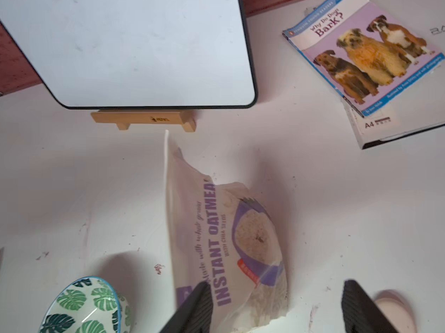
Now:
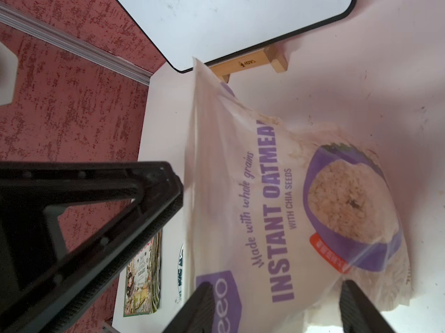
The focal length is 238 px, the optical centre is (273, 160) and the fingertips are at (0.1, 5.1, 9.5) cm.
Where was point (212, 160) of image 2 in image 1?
[180, 207]
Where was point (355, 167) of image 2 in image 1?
[260, 214]
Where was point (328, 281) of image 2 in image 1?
[248, 291]
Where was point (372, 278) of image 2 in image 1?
[269, 290]
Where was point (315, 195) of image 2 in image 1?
[238, 233]
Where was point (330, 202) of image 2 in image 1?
[247, 238]
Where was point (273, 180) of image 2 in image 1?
[214, 222]
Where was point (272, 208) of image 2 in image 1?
[214, 242]
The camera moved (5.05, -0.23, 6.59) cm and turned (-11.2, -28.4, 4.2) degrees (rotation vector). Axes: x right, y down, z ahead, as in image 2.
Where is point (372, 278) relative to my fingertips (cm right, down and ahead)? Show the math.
Match in image 1: (269, 290)
Lens distortion: small
With the camera's turn undone = (269, 290) rotated by (11.2, 28.4, -4.2) degrees = (400, 242)
Shift in y = 242 − 278 = -36 px
Pixels from centre = 242 − 160 = 82 px
Depth = (focal length × move down − pixels from centre × move ahead) / shift = (238 × (-0.23) − 82 × 6.59) / (-36) = (-54.74 − 540.38) / (-36) = -595.12 / (-36) = 16.5 cm
Right of the camera ≈ 6.8 cm
Down from the camera ≈ 7.7 cm
Offset = (right, down, depth) − fingertips = (6.8, 7.7, 16.5) − (0.1, 5.1, 9.5) = (6.7, 2.6, 7.0) cm
Between the fingers? no
